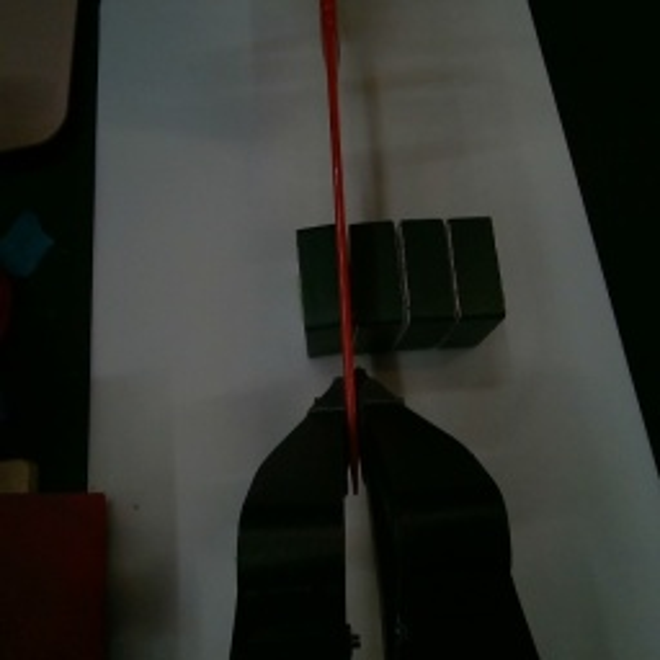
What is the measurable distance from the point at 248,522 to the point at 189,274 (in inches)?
5.46

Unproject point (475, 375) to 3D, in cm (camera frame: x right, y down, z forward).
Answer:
(6.7, 1.3, 18.2)

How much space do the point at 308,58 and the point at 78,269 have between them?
14.3 centimetres

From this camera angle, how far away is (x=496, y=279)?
0.497 ft

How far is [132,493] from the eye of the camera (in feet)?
0.556

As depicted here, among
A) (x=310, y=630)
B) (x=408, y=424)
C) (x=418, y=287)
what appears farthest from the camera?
(x=418, y=287)

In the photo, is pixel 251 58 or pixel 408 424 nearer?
pixel 408 424

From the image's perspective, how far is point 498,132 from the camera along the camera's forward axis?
208mm

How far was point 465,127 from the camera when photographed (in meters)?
0.208

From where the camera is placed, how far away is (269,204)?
198mm

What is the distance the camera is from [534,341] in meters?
0.186

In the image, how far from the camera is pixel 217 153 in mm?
204

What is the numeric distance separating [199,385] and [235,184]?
7.8 centimetres

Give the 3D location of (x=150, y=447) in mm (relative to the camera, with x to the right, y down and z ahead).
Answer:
(-79, 36, 175)

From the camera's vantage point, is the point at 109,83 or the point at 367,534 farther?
the point at 109,83

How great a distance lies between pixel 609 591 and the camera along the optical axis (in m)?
0.164

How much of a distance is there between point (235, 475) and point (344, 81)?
16.2 cm

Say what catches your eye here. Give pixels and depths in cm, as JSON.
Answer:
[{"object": "sushi roll", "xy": [426, 287], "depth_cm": 15.0}]
